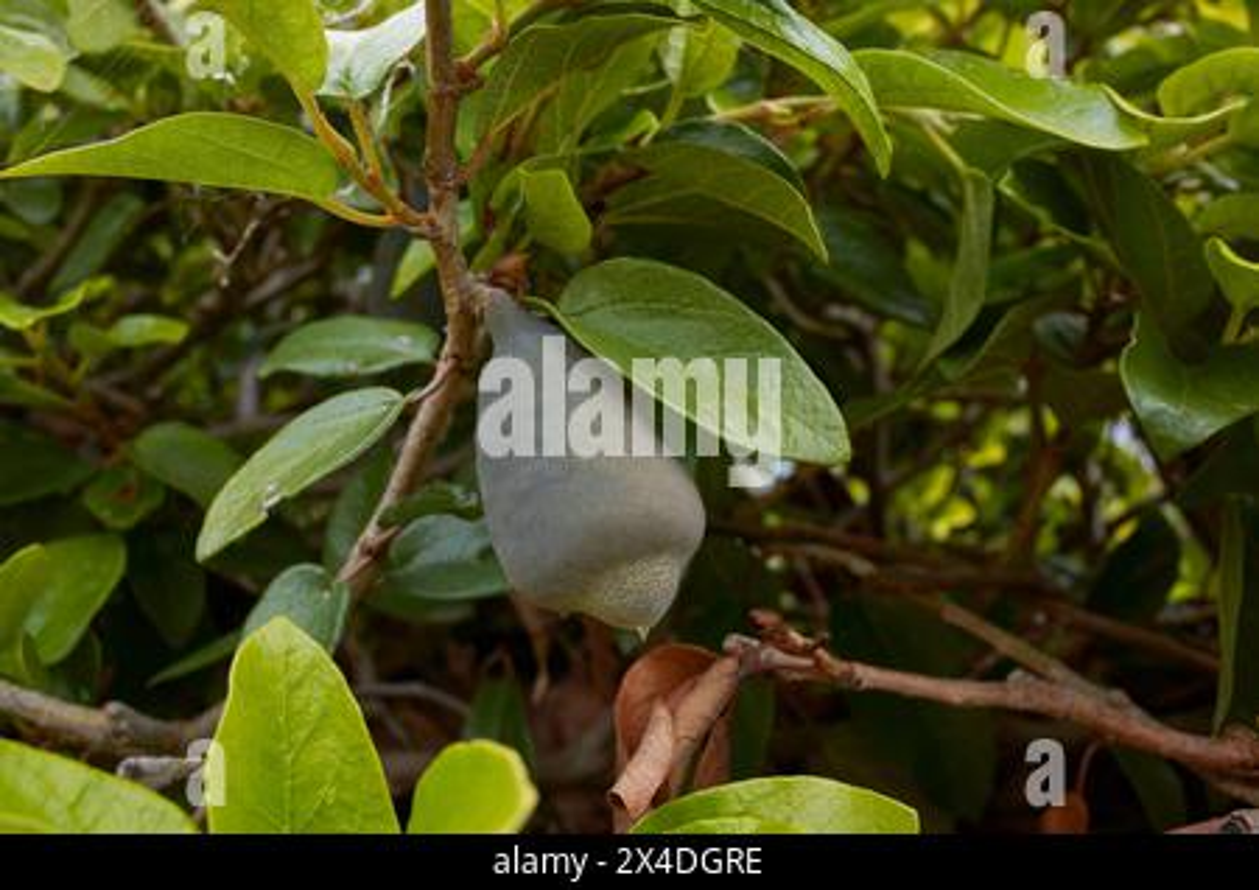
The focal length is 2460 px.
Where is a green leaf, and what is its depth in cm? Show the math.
Location: (703, 334)
Edge pixels: (577, 275), (849, 449)
Size in pixels = √((849 − 577)² + (449 − 275)²) = 323 px
Physical size ≈ 5.7 cm
Distance = focal length × physical size / size in pixels = 2460 × 5.7 / 323 = 43.4 cm
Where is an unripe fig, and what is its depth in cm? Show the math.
Location: (574, 488)
Edge pixels: (491, 292), (647, 628)
Size in pixels = √((647 − 491)² + (628 − 292)²) = 370 px
Physical size ≈ 6.3 cm
Distance = focal length × physical size / size in pixels = 2460 × 6.3 / 370 = 41.9 cm
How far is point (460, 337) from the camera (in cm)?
45.1
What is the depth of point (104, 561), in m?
0.559
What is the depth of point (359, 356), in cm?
53.6
